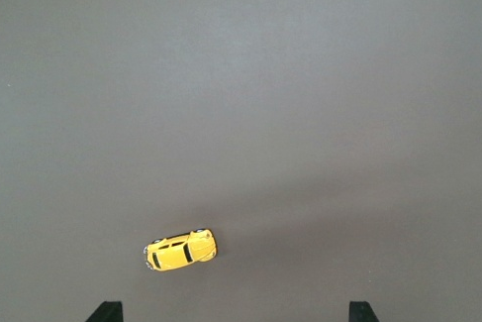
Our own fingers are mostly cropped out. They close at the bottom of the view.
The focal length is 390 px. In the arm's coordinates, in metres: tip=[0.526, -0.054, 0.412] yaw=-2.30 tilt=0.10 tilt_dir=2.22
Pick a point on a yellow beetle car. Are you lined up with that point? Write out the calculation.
Yellow beetle car: pixel (180, 250)
Spot straight below the gripper: (259, 152)
Error right in the picture ≈ -0.119 m
Error up in the picture ≈ -0.138 m
Picture right, in the arm's axes = (cos(yaw), sin(yaw)) = (cos(-2.30), sin(-2.30)) = (-0.666, -0.746)
Picture up, in the arm's axes = (-sin(yaw), cos(yaw)) = (0.746, -0.666)
Move = error right × picture right + error up × picture up = -0.119 × (-0.666, -0.746) + (-0.138) × (0.746, -0.666) = (-0.024, 0.181) m
Target = tip + move = (0.526, -0.054) + (-0.024, 0.181) = (0.502, 0.127) m
Distance to move = √((-0.024)² + 0.181²) = 0.183 m
Lined up (within 0.02 m)? 0.183 ≥ 0.02, so no
